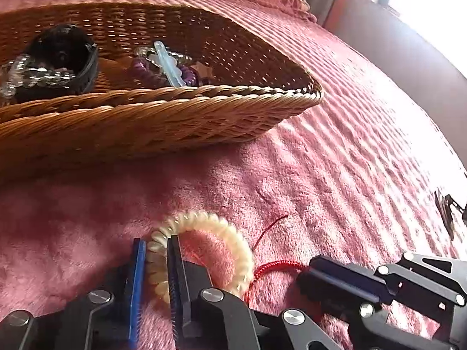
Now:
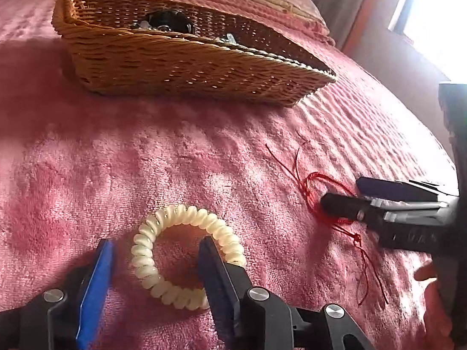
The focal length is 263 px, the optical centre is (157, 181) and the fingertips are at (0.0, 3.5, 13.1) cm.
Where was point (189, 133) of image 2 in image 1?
[72, 245]
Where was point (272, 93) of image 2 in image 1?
[220, 133]
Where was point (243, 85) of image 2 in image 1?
[163, 136]
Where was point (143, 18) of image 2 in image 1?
[30, 47]
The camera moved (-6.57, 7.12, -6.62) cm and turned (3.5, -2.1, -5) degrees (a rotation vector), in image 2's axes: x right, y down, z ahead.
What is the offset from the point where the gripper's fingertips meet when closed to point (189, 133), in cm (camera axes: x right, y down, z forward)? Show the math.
Same point in image 1: (72, 245)
Lens distortion: small
Corrected for the turn = (72, 245) rotated by (-3.5, 2.1, 5) degrees = (75, 254)
Parallax in y = 254 - 133 = 121 px
Pixels from centre = 254 - 181 = 73 px
Depth = (focal length * move down - pixels from centre * move ahead) / parallax = (263 * 7.12 - 73 * (-6.62)) / 121 = (1872.56 - (-483.26)) / 121 = 2355.82 / 121 = 19.5 cm
Right of the camera = (x - centre x) * depth / focal length = (189 - 157) * 19.5 / 263 = 2.4 cm
Down from the camera = (y - centre y) * depth / focal length = (133 - 181) * 19.5 / 263 = -3.6 cm
Offset = (right, down, depth) - fingertips = (2.4, -3.6, 19.5) - (0.0, 3.5, 13.1) = (2.4, -7.1, 6.4) cm
Between the fingers? no
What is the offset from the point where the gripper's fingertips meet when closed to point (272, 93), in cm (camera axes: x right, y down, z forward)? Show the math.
Same point in image 1: (220, 133)
Lens distortion: too large to triangulate
Depth by eye ~ 23.4 cm
Right of the camera ~ 11.6 cm
Down from the camera ~ -8.8 cm
Offset = (right, down, depth) - fingertips = (11.6, -8.8, 23.4) - (0.0, 3.5, 13.1) = (11.6, -12.3, 10.3) cm
Between the fingers? no
